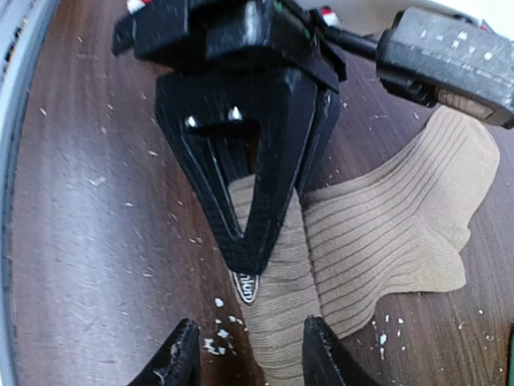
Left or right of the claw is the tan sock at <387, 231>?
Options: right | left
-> right
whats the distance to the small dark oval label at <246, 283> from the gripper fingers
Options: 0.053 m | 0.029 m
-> 0.029 m
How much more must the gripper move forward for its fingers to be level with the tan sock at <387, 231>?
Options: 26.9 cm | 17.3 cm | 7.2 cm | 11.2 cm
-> 7.2 cm
